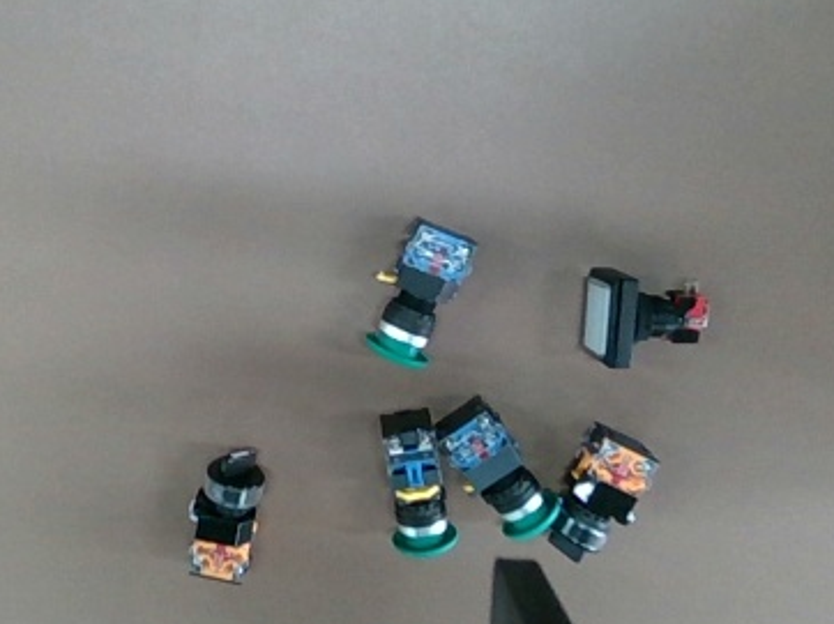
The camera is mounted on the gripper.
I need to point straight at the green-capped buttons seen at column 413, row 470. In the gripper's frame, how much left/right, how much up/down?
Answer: Right by 7.9 centimetres, down by 10.2 centimetres
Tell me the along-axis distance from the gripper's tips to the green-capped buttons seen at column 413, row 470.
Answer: 32.7 centimetres
